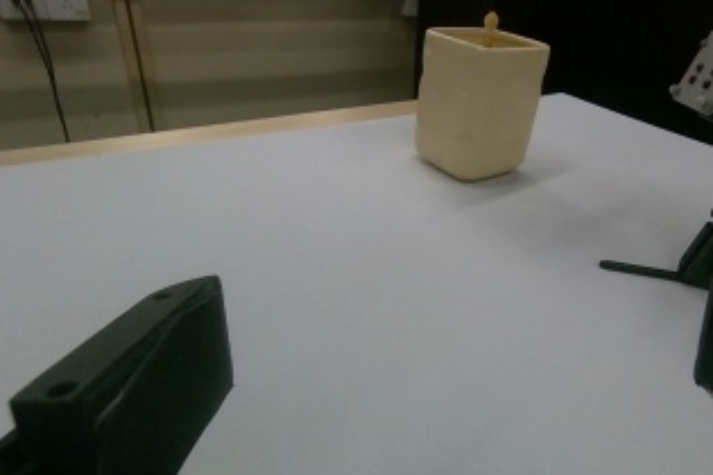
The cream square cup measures 0.097 metres across.
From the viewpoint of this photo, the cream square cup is 0.373 metres away.
